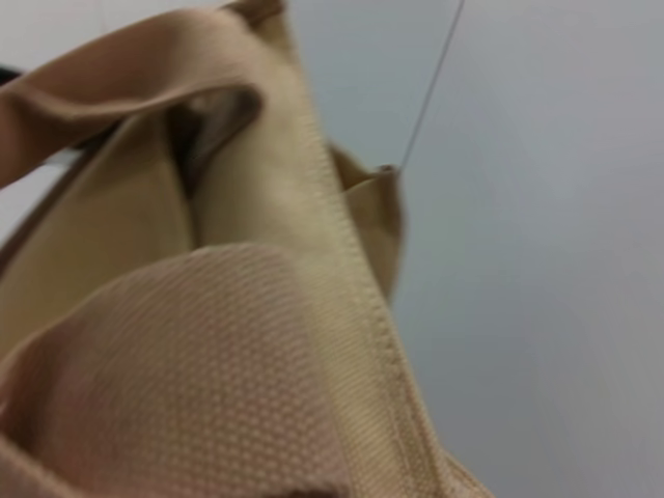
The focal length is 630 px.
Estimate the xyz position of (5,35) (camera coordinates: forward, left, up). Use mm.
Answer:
(737, 388, 250)

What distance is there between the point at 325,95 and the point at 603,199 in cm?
37.5

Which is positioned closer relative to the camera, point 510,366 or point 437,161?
point 510,366

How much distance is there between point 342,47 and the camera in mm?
785

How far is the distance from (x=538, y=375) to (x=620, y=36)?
30.8cm

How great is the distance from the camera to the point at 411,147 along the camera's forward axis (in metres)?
0.69

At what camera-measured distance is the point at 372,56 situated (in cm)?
75.0

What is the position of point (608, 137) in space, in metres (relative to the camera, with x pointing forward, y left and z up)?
(0.548, -0.233, 0.098)

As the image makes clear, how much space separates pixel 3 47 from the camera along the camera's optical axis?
739mm

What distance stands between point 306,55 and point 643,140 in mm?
448

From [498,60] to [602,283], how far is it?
257 mm

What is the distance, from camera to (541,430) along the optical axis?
53.2cm

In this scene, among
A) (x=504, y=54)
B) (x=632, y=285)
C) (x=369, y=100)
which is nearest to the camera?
(x=632, y=285)

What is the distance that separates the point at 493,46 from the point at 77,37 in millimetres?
510

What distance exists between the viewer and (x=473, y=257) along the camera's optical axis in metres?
0.61

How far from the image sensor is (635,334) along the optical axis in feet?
1.64

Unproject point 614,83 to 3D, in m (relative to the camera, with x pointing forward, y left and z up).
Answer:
(0.556, -0.241, 0.146)

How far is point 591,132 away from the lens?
55.9 cm

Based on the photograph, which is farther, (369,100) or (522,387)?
(369,100)

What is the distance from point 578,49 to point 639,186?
5.96 inches

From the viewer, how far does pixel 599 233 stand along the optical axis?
533 mm

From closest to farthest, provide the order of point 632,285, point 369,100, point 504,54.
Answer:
point 632,285
point 504,54
point 369,100

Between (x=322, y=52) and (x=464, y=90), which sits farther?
(x=322, y=52)
